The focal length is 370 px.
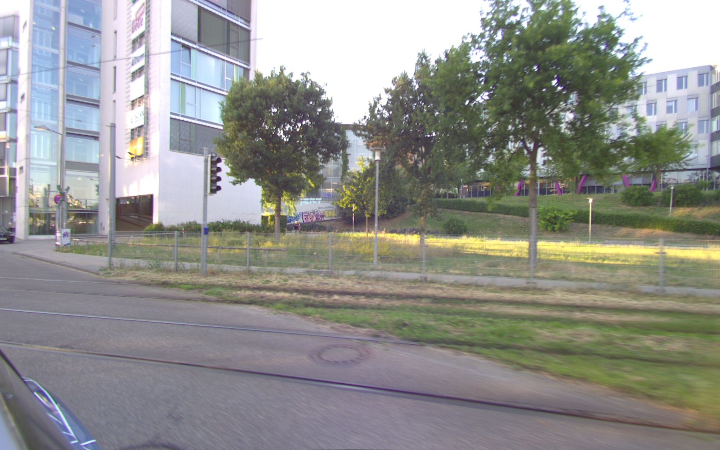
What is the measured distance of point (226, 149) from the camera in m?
22.6

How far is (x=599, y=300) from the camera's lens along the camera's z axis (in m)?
7.49

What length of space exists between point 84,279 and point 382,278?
8.21m

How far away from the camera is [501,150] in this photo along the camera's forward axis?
15.2 meters

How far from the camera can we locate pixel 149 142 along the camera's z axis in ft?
99.2

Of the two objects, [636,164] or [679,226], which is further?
[679,226]

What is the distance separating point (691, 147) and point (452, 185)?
9.10m

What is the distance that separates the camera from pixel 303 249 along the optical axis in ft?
53.3

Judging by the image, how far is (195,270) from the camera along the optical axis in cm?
1148

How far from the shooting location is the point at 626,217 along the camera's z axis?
1623 inches

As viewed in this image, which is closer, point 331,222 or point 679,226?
point 679,226

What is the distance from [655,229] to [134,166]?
2026 inches

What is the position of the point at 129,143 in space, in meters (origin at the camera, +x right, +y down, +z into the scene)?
(-19.25, -6.71, 32.10)

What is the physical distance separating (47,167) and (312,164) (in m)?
35.5

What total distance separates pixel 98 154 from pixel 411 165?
3483 cm

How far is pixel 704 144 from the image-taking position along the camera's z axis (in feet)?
38.6

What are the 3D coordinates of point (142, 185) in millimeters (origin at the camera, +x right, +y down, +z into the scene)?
(-17564, -3117, 30992)

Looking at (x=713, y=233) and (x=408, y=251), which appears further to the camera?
(x=713, y=233)

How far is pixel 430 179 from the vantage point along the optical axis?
758 inches

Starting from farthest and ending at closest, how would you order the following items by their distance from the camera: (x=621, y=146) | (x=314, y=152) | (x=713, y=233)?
1. (x=713, y=233)
2. (x=314, y=152)
3. (x=621, y=146)

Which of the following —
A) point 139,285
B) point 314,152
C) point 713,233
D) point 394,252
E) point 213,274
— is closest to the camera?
point 139,285

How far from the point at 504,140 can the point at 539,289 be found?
7.33 meters

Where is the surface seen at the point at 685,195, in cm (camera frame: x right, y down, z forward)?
(3764, -316, 4255)
